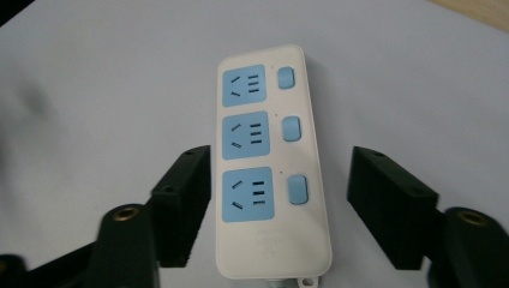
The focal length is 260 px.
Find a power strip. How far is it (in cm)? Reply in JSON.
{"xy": [273, 241], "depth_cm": 15.6}
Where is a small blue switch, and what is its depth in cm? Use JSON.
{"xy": [298, 183], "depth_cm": 16.4}
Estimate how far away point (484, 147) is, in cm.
17.1
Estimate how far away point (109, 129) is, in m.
0.259
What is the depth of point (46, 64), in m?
0.324
